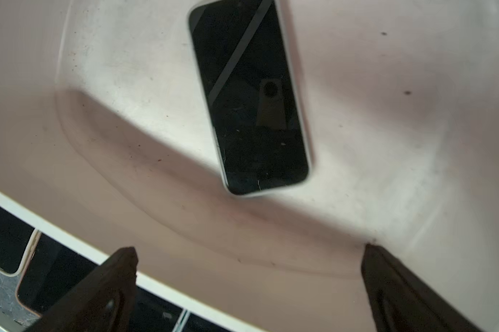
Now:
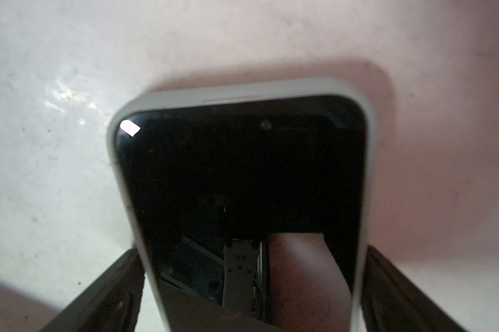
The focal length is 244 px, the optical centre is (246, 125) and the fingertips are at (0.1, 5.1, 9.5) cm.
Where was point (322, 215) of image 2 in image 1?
[269, 50]
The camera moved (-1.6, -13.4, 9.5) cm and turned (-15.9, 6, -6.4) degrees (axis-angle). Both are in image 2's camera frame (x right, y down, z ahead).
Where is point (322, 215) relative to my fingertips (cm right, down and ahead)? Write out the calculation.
In image 1: (269, 50)
Lens distortion: small
With the camera's turn undone = (269, 50) rotated by (15.9, -6, 6.4) degrees = (258, -30)
Shift in y = -30 - 215 = -245 px
Pixels from centre = -30 - 125 = -155 px
Depth = (focal length * move down - pixels from centre * move ahead) / shift = (244 * (-13.4) - (-155) * 9.5) / (-245) = (-3269.6 - (-1472.5)) / (-245) = -1797.1 / (-245) = 7.3 cm
Right of the camera ~ 2.3 cm
Down from the camera ~ 2.5 cm
Offset = (right, down, depth) - fingertips = (2.3, 2.5, 7.3) - (0.1, 5.1, 9.5) = (2.2, -2.6, -2.2) cm
Between the fingers? no
